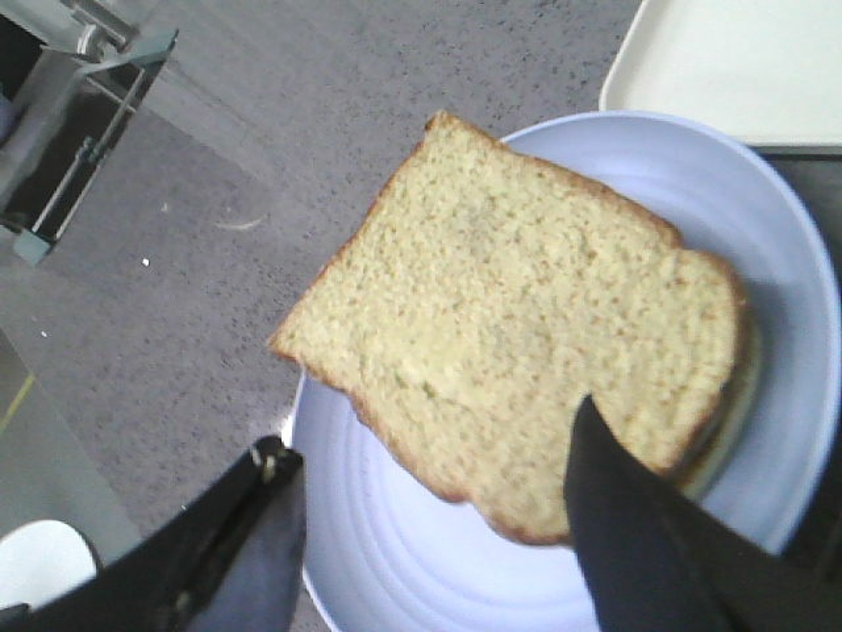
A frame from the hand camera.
Depth-wise, along the approach, the top bread slice lies in front of the fingers by 11 cm.
From the hand's current position, the top bread slice is to the right.
